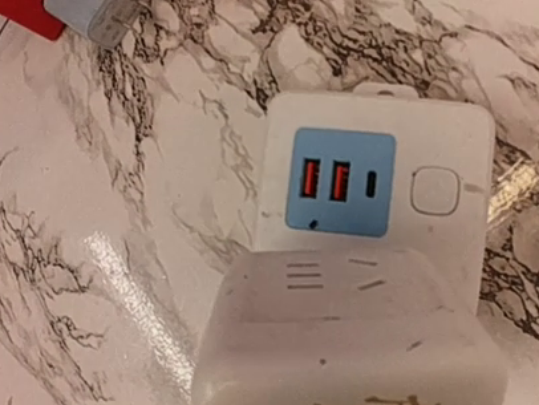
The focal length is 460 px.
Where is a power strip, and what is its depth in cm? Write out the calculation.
Location: (373, 166)
Edges: (262, 178), (487, 204)
Apparent size = sqrt((487 - 262)^2 + (204 - 178)^2) = 226 px
Physical size: about 7.5 cm
Distance from the camera = focal length * physical size / apparent size = 460 * 7.5 / 226 = 15.3 cm
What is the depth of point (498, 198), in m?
0.170
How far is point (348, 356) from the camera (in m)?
0.071
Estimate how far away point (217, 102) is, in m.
0.189
